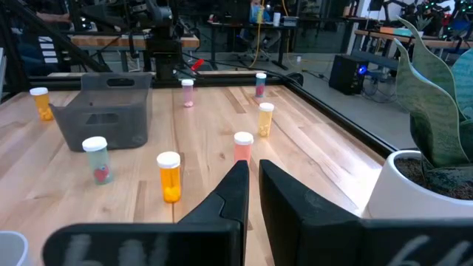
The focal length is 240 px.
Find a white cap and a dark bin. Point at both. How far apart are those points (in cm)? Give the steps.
White cap: pixel (168, 159), depth ≈ 27.6 cm
Dark bin: pixel (107, 111), depth ≈ 36.1 cm
Gap in the image plane ≈ 13.1 cm
Depth gap = 36.1 − 27.6 = 8.5 cm
Straight-line distance = √(gap in the image plane² + depth gap²) = √(13.1² + 8.5²) = 15.6 cm
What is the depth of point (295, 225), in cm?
6.4
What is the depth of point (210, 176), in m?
0.350
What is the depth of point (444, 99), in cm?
19.2
